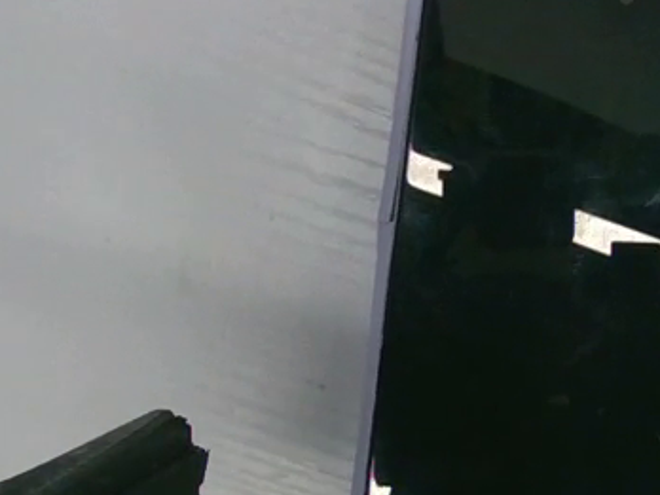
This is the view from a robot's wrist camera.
Prompt: in the picture how much farther away the spot at x=135, y=355 is than the spot at x=604, y=452
Use cm.
Response: 3.5

Prompt: in the picture how much farther away the spot at x=118, y=306 is than the spot at x=657, y=349
Use cm.
Response: 3.8

Prompt: Could you check if the lavender phone case at x=376, y=329 is closer to the camera than 9 centimetres? Reply YES or NO.
Response: NO.

Prompt: Along the viewing direction, how far away is the spot at x=308, y=492, in cm?
Response: 20.0

Prompt: Is the spot at x=406, y=171 out past 11 centimetres from the camera? Reply YES or NO.
Response: YES.

Prompt: Distance of the spot at x=80, y=18 from the lens, in cm?
Response: 20.4

Prompt: Using depth, how far is the spot at x=406, y=171 from the lavender phone case at x=376, y=329, in cm?
Response: 3.6

